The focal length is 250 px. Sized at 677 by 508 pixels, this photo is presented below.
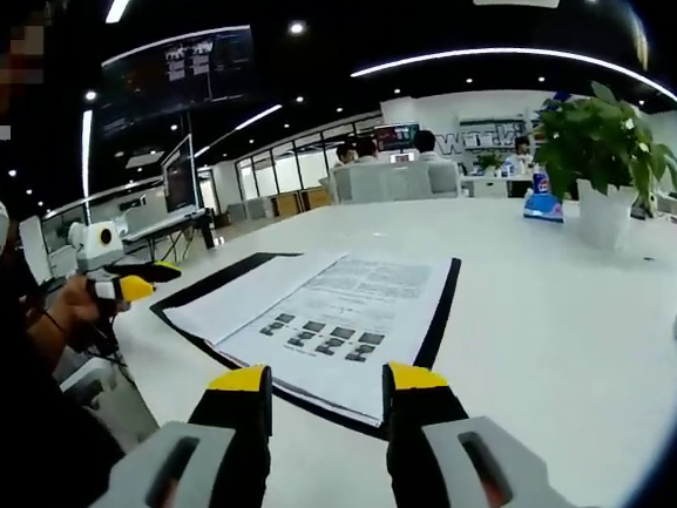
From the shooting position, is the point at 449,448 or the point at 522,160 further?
the point at 522,160

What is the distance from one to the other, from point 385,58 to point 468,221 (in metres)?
3.739

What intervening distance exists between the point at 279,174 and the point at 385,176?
15.146 feet

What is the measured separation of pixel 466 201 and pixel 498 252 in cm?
66.2

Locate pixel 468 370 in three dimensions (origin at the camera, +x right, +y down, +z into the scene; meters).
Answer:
(0.106, 0.092, 0.162)

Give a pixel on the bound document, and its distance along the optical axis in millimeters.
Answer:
(324, 322), 251 millimeters

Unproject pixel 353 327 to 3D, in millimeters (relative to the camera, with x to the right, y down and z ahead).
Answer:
(15, 72, 232)

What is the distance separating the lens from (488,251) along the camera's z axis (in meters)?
0.384

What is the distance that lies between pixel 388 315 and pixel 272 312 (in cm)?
13.9

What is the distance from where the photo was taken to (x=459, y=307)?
0.248 meters

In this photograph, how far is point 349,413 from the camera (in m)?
0.138

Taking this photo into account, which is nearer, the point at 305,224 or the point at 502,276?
the point at 502,276

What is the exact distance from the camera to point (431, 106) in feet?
13.910

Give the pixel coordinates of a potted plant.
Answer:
(601, 158)

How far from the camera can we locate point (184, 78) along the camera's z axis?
56.5cm

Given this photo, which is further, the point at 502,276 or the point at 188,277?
the point at 188,277

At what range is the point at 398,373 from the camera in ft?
0.304

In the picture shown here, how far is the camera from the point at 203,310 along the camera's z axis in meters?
0.335

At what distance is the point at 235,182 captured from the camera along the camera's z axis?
5205 mm
